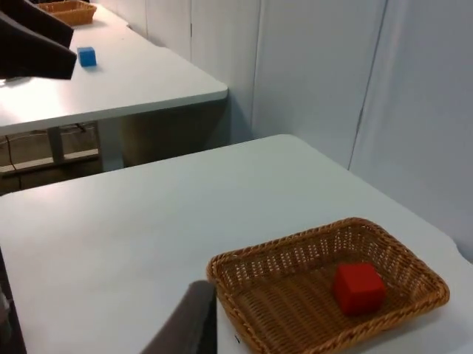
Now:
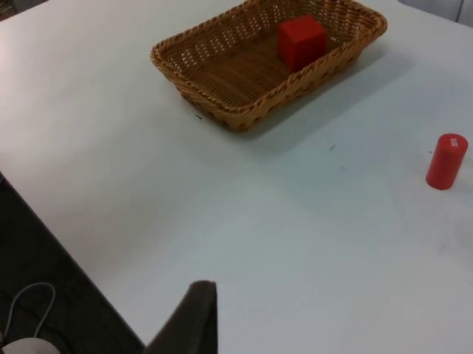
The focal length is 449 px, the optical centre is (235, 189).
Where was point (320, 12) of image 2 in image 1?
[381, 254]
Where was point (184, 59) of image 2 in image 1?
[238, 273]
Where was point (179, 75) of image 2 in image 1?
[229, 299]
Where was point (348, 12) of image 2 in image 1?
[410, 266]
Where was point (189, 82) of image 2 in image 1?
[237, 311]
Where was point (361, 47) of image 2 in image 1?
[419, 314]
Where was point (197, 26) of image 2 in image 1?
[259, 246]
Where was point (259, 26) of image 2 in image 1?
[317, 253]
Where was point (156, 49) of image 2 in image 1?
[214, 261]
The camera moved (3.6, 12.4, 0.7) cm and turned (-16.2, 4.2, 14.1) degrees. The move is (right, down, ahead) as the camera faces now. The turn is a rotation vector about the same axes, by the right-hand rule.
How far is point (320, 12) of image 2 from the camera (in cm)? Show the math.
Same point in image 1: (381, 254)
Lens distortion: small
With the camera's turn undone = (381, 254) rotated by (16.2, -4.2, -14.1) degrees = (342, 94)
Parallax in y = 94 - 12 = 82 px
Pixels from centre = 94 - 189 = -95 px
Depth = (focal length · move down - pixels from centre · move ahead) / parallax = (449 · 12.4 - (-95) · 0.7) / 82 = (5567.6 - (-66.5)) / 82 = 5634.1 / 82 = 68.7 cm
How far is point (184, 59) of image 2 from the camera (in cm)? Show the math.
Same point in image 1: (238, 273)
Lens distortion: small
With the camera's turn undone = (238, 273) rotated by (16.2, -4.2, -14.1) degrees = (210, 147)
Parallax in y = 147 - 59 = 88 px
Pixels from centre = 147 - 189 = -42 px
Depth = (focal length · move down - pixels from centre · move ahead) / parallax = (449 · 12.4 - (-42) · 0.7) / 88 = (5567.6 - (-29.4)) / 88 = 5597 / 88 = 63.6 cm
